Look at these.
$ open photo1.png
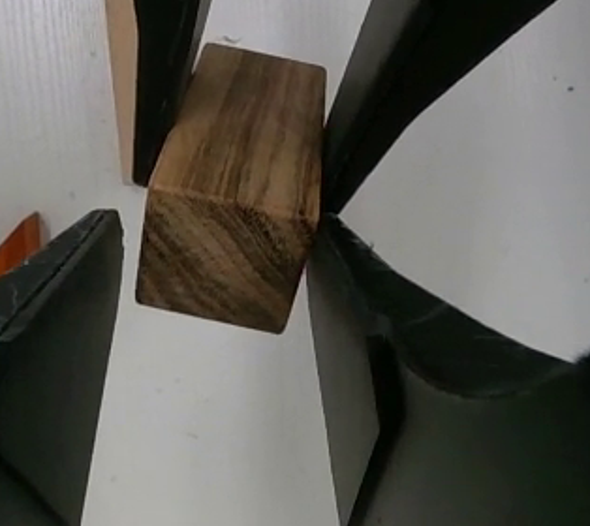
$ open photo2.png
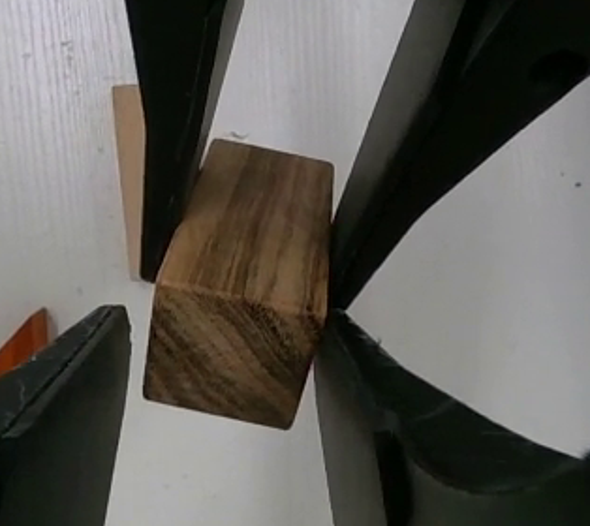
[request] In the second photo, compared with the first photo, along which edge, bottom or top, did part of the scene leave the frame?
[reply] bottom
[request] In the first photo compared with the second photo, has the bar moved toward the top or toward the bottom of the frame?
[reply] toward the top
